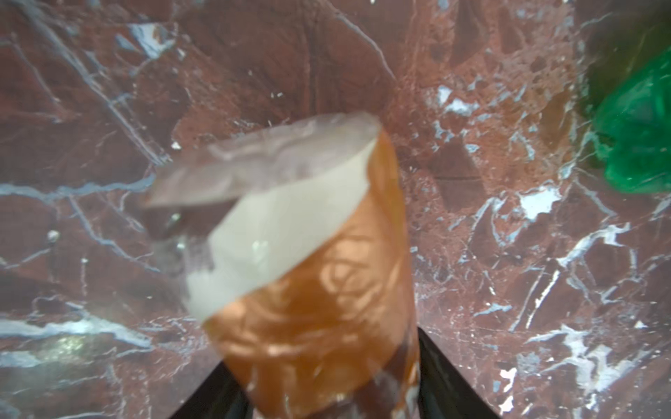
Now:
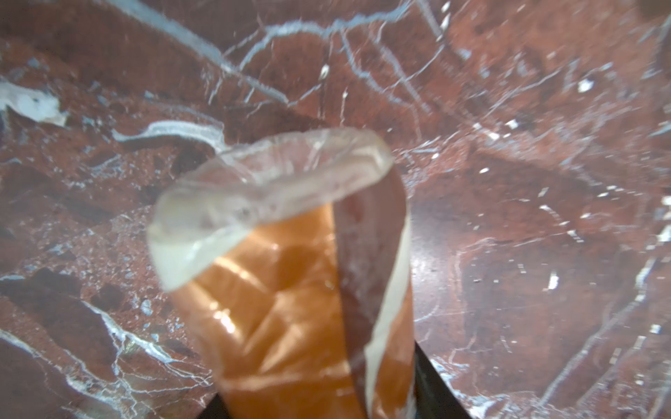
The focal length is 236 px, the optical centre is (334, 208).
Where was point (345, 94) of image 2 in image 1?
[84, 260]
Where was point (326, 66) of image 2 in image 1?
[53, 232]
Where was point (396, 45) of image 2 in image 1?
[146, 216]
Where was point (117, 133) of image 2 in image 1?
out of view
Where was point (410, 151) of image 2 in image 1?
[179, 319]
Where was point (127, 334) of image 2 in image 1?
out of view
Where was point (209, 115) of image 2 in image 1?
out of view
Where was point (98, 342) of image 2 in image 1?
out of view
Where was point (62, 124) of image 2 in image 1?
out of view
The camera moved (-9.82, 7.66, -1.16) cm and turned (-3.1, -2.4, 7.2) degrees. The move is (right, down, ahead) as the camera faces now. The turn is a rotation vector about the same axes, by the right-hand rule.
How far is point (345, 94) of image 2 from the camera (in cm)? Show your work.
Same point in image 1: (84, 260)
Lens distortion: small, but non-square pixels can throw off triangulation
Depth by eye: about 11.1 cm
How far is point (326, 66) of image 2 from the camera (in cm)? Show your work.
Same point in image 1: (53, 232)
Lens distortion: small, but non-square pixels can throw off triangulation
Depth by eye: about 10.7 cm
